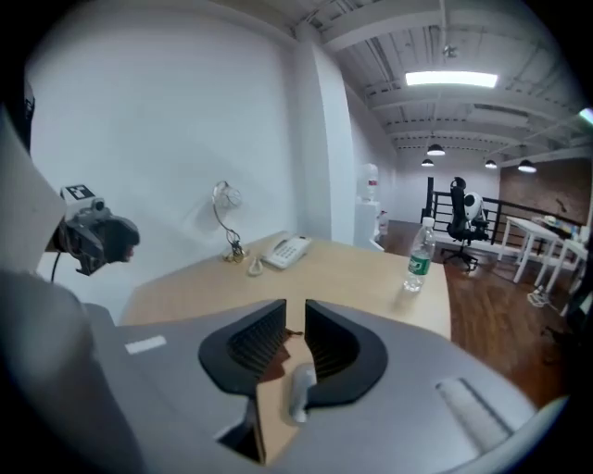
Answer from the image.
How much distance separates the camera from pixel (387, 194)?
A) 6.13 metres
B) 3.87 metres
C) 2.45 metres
B) 3.87 metres
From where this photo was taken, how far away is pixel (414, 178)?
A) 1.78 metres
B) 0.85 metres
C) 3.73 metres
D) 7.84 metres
C) 3.73 metres
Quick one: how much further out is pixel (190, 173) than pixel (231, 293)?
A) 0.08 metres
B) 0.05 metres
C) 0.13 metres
C) 0.13 metres
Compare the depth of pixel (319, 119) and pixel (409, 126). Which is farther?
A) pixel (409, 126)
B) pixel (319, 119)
A) pixel (409, 126)
